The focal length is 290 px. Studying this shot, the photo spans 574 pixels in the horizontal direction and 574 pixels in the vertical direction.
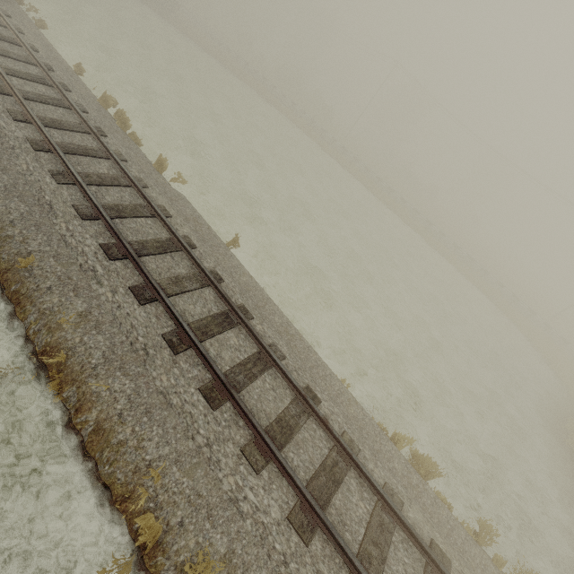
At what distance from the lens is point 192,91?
23.5 metres

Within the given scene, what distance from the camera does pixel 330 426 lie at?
6.67m

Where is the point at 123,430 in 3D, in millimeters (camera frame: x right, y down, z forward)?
(-2800, 2447, 4910)

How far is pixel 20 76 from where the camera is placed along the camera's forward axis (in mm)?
9648

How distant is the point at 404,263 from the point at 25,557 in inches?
916

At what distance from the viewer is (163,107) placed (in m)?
18.1

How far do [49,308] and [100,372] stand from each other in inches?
67.0

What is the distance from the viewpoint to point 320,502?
5.57m

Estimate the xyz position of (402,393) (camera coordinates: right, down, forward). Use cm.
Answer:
(453, 418, 1128)

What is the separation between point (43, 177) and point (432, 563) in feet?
41.6

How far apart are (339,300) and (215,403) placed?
29.8ft

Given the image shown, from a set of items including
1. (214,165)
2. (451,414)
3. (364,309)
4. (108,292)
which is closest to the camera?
(108,292)

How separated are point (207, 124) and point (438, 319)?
20554 millimetres

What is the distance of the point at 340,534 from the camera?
543cm

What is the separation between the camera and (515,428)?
13.8 metres

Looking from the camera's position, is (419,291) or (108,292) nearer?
(108,292)

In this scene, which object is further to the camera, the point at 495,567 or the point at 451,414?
the point at 451,414

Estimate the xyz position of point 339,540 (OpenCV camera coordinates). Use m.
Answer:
(0.94, 4.52, 5.12)

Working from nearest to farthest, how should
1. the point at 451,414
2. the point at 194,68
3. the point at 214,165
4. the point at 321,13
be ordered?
the point at 451,414 < the point at 214,165 < the point at 194,68 < the point at 321,13

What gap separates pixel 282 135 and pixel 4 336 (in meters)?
29.5

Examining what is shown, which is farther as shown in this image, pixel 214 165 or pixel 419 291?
pixel 419 291

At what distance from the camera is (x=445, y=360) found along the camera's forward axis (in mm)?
14961

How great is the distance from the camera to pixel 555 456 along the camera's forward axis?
1384 centimetres
